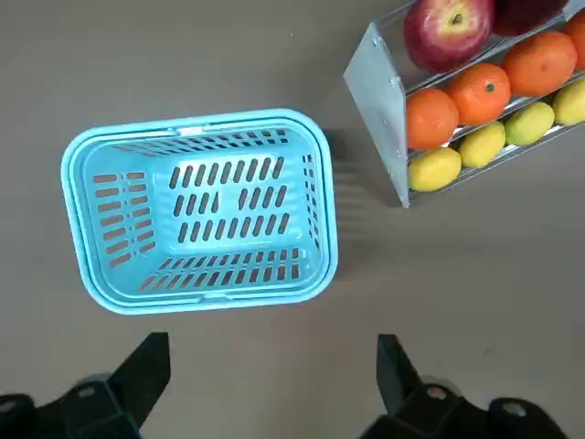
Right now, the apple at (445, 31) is 310 millimetres from the gripper tips.
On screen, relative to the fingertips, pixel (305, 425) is lower.
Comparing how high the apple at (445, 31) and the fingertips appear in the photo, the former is higher.
